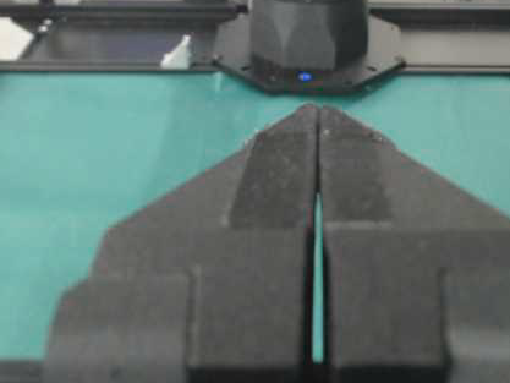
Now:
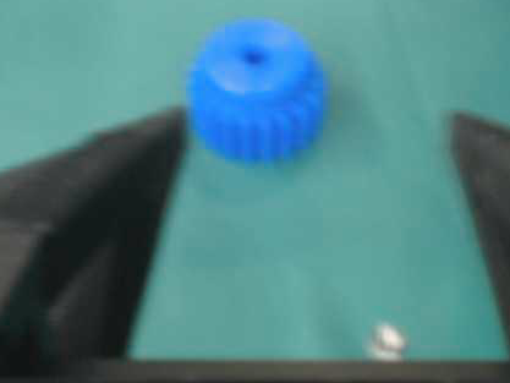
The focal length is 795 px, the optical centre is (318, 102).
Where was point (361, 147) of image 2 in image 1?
out of view
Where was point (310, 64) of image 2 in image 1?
hidden
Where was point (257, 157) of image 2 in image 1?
out of view
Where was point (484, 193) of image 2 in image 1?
on the gripper
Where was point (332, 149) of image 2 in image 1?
out of view
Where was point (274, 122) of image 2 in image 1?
out of view
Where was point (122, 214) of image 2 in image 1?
on the gripper
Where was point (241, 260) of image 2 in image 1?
out of view
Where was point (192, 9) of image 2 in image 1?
hidden
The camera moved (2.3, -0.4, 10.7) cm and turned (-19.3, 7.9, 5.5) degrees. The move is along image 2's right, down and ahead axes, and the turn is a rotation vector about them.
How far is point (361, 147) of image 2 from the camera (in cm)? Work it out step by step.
Match in image 1: out of view, so can't triangulate
Depth ≈ 38.8 cm
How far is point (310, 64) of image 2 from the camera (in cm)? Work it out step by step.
Match in image 1: hidden, so can't triangulate
Depth ≈ 37.3 cm
